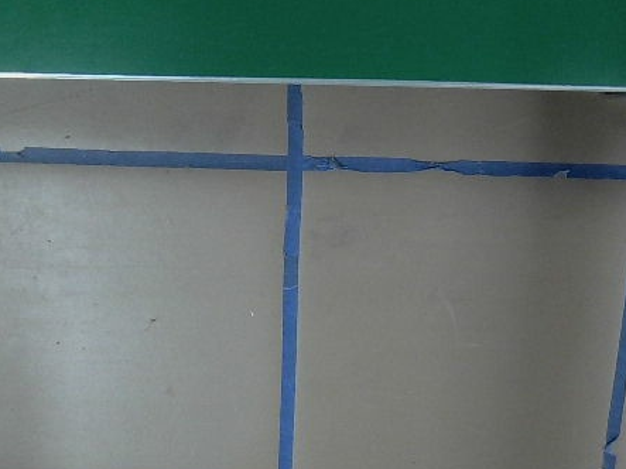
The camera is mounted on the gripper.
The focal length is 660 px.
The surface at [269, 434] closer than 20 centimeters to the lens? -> no
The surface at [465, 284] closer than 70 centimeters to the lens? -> yes
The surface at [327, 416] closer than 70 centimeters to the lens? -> yes
